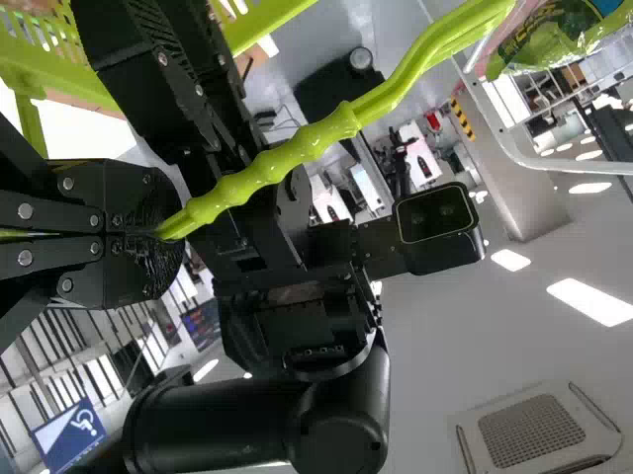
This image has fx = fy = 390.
Prompt: Under 0.1 meters from the camera, point (88,246)? Format: JSON
Response: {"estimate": false}

Prompt: Under 0.2 meters from the camera, point (57,297)? Format: JSON
Response: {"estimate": true}

Prompt: Under 0.2 meters from the camera, point (82,188)? Format: JSON
Response: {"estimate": true}

